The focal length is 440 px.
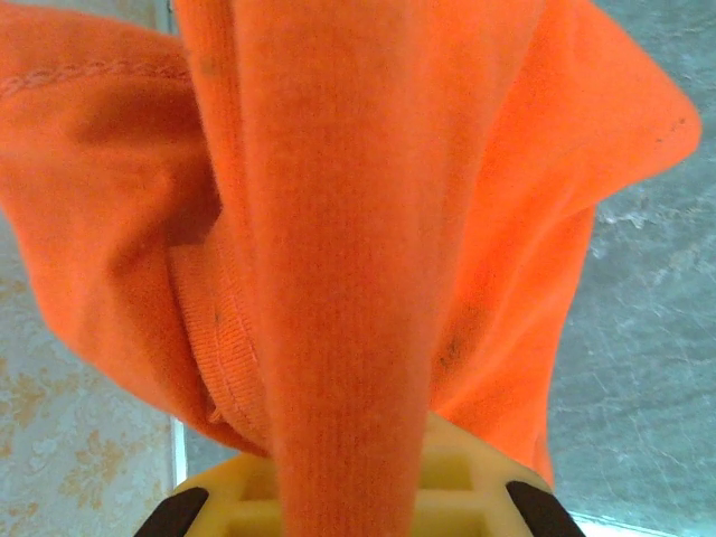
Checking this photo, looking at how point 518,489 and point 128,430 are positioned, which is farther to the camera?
point 128,430

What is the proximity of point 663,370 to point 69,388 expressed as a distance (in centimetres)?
37.6

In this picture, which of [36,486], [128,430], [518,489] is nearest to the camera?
[518,489]

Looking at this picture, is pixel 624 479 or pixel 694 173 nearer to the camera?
pixel 694 173

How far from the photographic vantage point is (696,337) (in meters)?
0.233

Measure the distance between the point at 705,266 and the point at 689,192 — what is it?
0.130ft

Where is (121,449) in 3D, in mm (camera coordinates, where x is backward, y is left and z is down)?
(-348, 184, 143)

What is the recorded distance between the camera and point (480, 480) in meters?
0.071

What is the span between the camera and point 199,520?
0.208ft

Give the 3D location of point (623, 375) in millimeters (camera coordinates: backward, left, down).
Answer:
(-245, -152, 59)

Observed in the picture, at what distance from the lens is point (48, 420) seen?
0.955 ft

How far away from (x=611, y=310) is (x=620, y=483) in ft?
0.330

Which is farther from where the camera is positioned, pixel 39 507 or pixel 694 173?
pixel 39 507

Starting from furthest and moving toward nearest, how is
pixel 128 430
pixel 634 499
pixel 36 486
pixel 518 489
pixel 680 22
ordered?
pixel 128 430 → pixel 36 486 → pixel 634 499 → pixel 680 22 → pixel 518 489

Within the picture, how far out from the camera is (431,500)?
0.220 feet

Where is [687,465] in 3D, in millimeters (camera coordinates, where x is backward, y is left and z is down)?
(-239, -184, 108)

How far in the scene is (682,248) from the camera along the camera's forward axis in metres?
0.232

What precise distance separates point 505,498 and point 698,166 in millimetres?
242

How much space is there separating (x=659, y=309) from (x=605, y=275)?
0.032 meters

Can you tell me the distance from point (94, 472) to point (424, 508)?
34.8 centimetres

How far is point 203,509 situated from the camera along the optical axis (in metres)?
0.066

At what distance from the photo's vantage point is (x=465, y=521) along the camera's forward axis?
0.065 metres

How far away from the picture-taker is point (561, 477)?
0.259 metres
